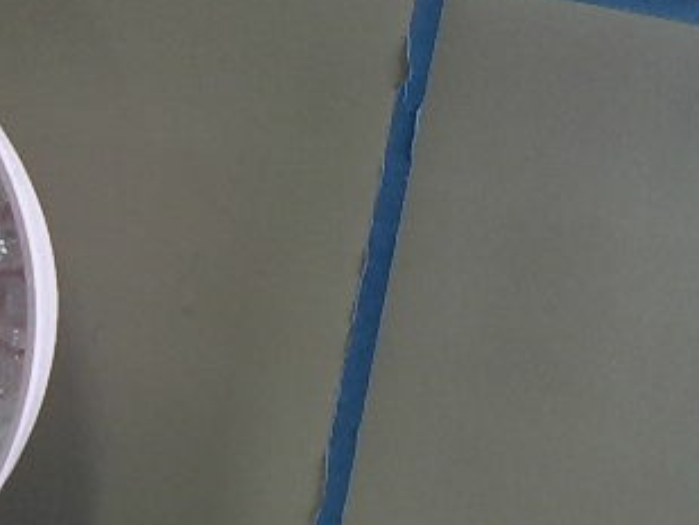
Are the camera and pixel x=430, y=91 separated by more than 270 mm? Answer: Yes.
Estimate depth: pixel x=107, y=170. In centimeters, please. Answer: The camera is 37.6 cm from pixel x=107, y=170.
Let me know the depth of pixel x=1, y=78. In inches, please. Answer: Looks like 14.9 in.
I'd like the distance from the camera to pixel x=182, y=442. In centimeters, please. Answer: The camera is 37.5 cm from pixel x=182, y=442.
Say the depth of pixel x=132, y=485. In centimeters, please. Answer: That's 37.6 cm.
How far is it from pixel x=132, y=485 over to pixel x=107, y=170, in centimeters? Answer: Close to 11.2 cm.
